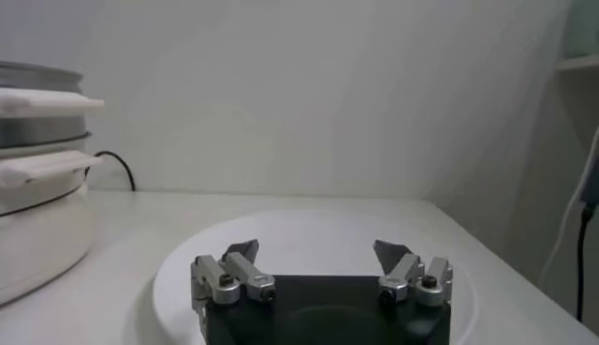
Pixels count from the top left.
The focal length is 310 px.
(1) Which of these two is further from the camera: the plate @ (309, 230), the spot at (335, 313)? Answer in a sentence.
Solution: I'd go with the plate @ (309, 230).
(2) Work out how far the plate @ (309, 230) is from the spot at (344, 47). Use cm. Tell me briefly.
Solution: Approximately 36.0 cm.
(3) which one is more distant the spot at (38, 166) or the spot at (324, 227)
Answer in a sentence.
Solution: That's the spot at (324, 227).
